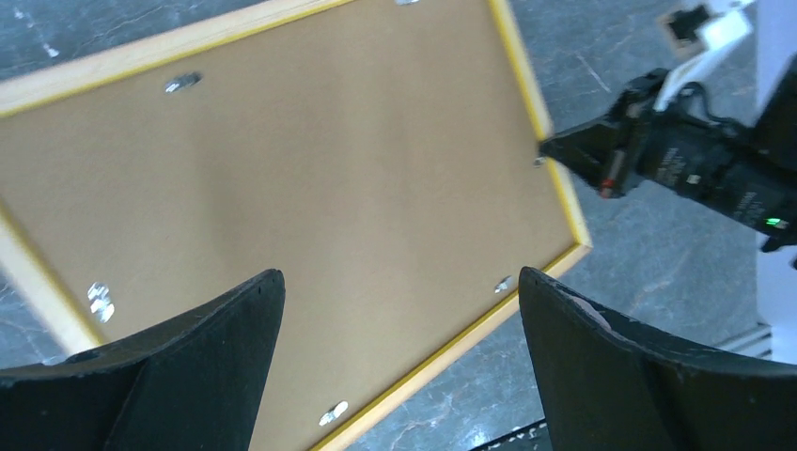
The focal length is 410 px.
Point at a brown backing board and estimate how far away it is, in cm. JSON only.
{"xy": [333, 166], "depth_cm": 32.8}
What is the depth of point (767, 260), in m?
0.657
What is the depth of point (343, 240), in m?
0.335
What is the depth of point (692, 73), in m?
0.279
